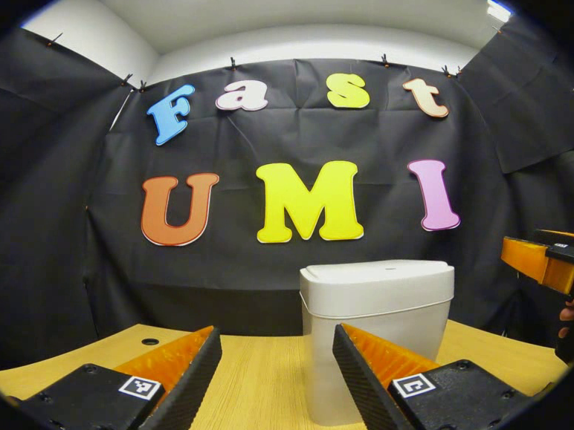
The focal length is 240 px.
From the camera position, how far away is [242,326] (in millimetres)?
631

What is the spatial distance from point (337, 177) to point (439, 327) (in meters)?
0.62

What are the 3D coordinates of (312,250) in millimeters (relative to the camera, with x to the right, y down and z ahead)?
(77, 120, 697)

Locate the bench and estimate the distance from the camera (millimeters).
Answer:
[262,402], 273 millimeters

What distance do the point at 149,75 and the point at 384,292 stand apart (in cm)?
156.4

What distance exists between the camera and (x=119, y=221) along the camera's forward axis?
70.2 cm

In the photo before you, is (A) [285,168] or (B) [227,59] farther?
(B) [227,59]

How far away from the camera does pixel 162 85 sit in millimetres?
894

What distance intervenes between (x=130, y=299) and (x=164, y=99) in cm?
96.6

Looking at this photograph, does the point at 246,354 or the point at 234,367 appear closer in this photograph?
the point at 234,367

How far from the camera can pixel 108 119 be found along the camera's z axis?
0.77 metres

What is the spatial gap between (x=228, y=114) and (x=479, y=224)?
1046mm

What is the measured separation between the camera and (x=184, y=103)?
0.85 m

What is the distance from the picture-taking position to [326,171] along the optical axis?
0.77 meters

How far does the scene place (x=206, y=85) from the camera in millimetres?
880

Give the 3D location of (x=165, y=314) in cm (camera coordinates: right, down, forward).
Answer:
(-39.7, 36.3, 63.8)

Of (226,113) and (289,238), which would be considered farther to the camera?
(226,113)

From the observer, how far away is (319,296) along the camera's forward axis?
8.77 inches

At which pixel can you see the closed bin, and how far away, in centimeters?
(377, 306), 20.6 centimeters
